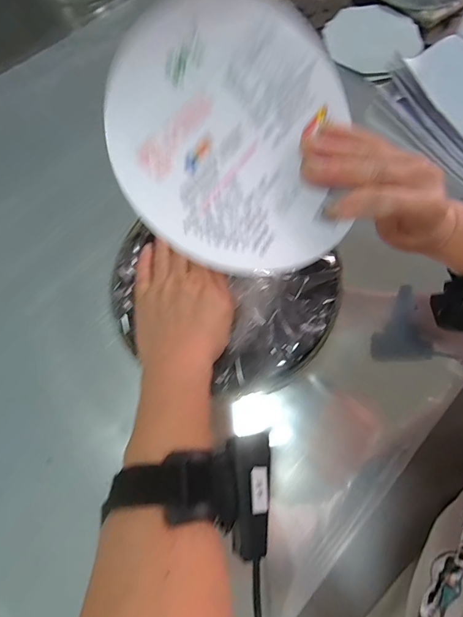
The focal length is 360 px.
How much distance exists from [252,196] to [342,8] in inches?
21.25

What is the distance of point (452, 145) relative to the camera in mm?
399

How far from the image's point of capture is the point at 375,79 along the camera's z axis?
1.516 feet

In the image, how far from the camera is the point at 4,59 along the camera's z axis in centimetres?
68.3

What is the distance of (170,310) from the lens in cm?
29.0

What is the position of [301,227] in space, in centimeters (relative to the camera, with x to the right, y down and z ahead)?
(4.3, -5.0, 20.9)

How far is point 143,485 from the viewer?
218 mm

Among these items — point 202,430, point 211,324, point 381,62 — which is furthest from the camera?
point 381,62

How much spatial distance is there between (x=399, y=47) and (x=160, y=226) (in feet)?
1.72

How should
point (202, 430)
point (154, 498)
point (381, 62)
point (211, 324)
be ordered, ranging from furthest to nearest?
point (381, 62), point (211, 324), point (202, 430), point (154, 498)

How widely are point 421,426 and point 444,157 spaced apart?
0.33 metres

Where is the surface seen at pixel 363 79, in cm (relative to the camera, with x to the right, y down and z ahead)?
(19.4, -33.7, 47.1)

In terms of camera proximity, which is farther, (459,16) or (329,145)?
(459,16)

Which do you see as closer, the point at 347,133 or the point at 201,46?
the point at 201,46

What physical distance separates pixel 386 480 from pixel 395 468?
0.02 metres

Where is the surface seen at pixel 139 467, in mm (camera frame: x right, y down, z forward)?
(-50, 88, 227)

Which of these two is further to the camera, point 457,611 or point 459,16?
point 459,16

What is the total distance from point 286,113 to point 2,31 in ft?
2.45

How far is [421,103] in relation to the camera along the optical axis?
405 mm

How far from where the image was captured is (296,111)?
0.22m

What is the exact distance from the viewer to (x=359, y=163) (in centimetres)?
21.0

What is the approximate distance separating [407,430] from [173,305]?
34.4 cm

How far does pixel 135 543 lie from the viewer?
20.4 centimetres
